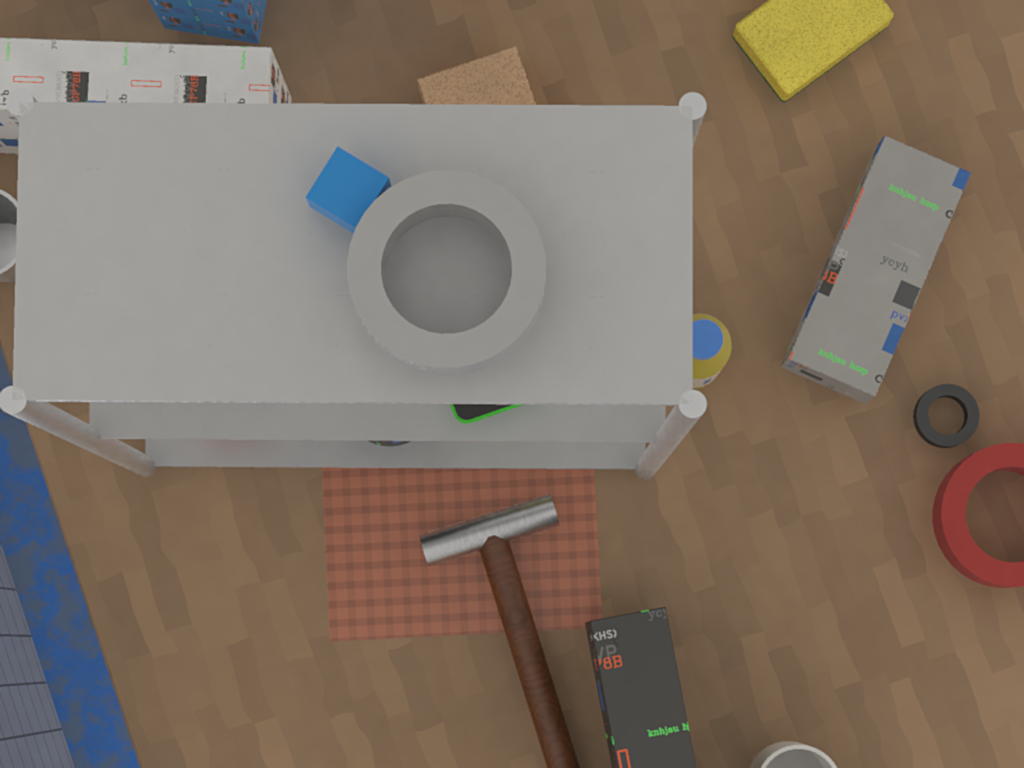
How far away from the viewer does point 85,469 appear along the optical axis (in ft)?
7.288

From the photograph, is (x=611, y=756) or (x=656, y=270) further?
(x=611, y=756)

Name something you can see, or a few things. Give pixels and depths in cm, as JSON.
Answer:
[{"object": "sponge", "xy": [806, 38], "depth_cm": 221.5}]

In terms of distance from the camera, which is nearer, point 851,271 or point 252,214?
point 252,214

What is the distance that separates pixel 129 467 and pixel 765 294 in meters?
0.533

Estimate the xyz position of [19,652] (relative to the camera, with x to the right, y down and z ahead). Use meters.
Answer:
(-0.512, 0.279, 2.854)

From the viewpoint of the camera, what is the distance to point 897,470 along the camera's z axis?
2221 millimetres

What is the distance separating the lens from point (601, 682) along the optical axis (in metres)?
2.052

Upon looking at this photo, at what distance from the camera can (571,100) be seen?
7.382 ft

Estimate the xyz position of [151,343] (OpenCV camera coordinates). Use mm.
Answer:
(-214, -24, 1631)

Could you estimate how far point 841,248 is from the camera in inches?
85.52

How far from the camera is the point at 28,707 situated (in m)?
2.798

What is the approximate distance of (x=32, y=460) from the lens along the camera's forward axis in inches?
117.20

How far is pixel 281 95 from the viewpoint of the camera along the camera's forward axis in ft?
7.082

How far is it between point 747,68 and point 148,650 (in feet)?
2.228

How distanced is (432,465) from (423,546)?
0.068 metres

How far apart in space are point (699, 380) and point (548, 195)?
0.539m
